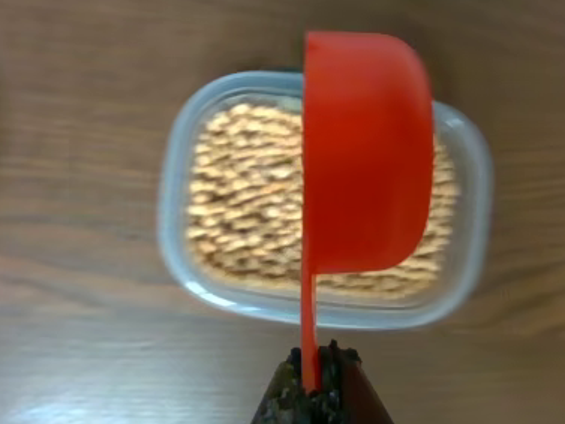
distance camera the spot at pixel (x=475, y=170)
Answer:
I'd estimate 24.5 cm.
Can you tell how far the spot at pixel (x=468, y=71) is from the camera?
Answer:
I'd say 31.9 cm.
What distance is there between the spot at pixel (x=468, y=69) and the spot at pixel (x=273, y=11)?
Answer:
Roughly 13.3 cm.
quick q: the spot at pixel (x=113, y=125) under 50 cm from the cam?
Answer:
yes
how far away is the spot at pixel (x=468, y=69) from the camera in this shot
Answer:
The spot at pixel (x=468, y=69) sits about 31.9 cm away.
